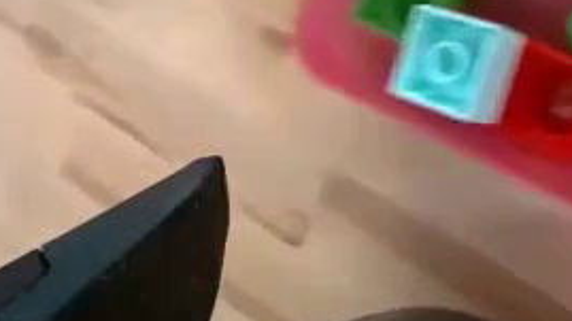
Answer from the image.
- How wide is the light blue block at (460,49) where the fingers would close on it?
(A) 38 mm (B) 23 mm
- A
